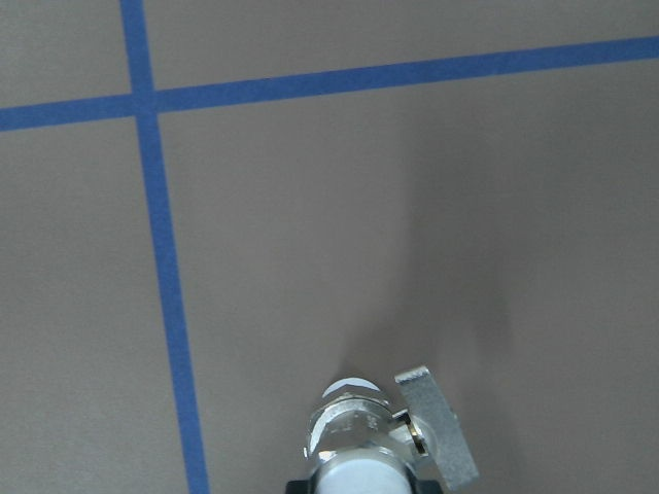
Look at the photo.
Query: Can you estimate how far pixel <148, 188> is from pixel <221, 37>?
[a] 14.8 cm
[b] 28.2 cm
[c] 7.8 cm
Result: c
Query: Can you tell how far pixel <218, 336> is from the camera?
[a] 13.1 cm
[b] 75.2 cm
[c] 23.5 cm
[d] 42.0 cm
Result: c
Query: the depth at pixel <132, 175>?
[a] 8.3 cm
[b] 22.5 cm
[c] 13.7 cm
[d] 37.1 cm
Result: b
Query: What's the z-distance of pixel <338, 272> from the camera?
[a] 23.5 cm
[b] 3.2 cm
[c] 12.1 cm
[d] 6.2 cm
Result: a
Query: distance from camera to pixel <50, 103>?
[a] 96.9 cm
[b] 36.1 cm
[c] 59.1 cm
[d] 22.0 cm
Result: d
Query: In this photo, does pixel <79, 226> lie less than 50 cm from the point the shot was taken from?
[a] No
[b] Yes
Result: b
